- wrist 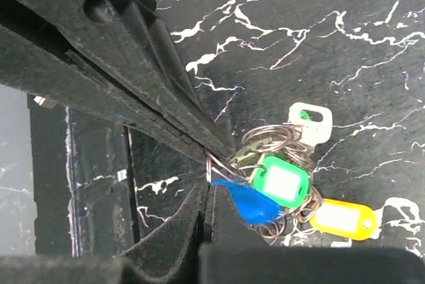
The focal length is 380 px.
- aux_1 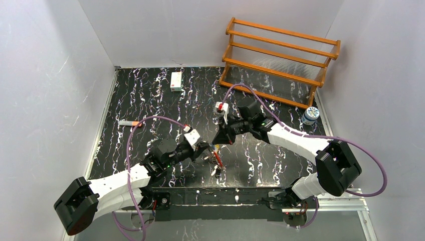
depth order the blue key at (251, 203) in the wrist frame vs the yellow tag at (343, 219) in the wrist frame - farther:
The yellow tag
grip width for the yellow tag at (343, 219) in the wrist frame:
22 millimeters
